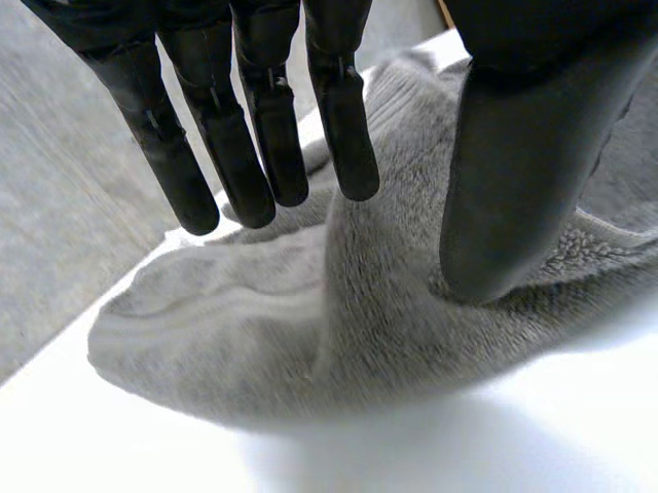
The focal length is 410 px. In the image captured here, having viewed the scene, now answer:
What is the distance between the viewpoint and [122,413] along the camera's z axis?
0.318 m

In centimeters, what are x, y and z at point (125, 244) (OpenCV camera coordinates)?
(-32.1, -0.8, 63.2)

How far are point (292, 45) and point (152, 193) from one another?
1.539 ft

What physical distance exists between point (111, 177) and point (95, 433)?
429 mm

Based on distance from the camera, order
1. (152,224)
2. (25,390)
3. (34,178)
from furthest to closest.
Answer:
(152,224)
(34,178)
(25,390)

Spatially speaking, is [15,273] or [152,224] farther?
[152,224]

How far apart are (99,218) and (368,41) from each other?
0.820 metres

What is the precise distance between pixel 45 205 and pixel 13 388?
243 mm

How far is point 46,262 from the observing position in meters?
0.559

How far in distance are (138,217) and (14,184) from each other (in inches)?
6.39

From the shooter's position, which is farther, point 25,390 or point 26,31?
point 26,31

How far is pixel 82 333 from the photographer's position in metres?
0.518

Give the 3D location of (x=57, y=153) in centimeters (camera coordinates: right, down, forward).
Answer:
(-39.2, -13.9, 57.4)

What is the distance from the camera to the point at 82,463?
0.291m

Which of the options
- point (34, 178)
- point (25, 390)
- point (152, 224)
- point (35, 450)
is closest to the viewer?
point (35, 450)

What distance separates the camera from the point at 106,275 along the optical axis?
0.610 m

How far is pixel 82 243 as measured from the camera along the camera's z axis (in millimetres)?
590

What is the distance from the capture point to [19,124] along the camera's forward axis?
1.786 feet

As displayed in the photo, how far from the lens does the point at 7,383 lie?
0.511 metres

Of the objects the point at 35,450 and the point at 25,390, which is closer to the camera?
the point at 35,450

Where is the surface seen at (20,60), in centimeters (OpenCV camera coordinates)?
(-42.5, -26.1, 54.9)

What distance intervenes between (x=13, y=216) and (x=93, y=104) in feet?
0.659

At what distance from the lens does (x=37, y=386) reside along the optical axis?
0.450 m
